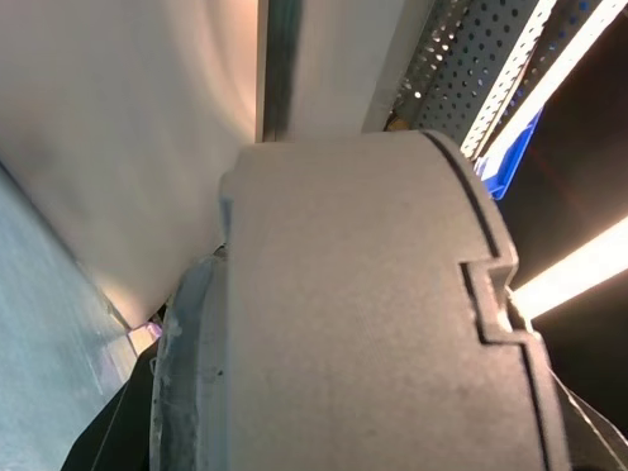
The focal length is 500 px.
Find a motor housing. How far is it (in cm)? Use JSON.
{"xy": [377, 365], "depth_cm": 6.1}
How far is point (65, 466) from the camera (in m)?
0.067
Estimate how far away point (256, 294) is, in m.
0.064
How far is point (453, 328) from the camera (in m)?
0.062
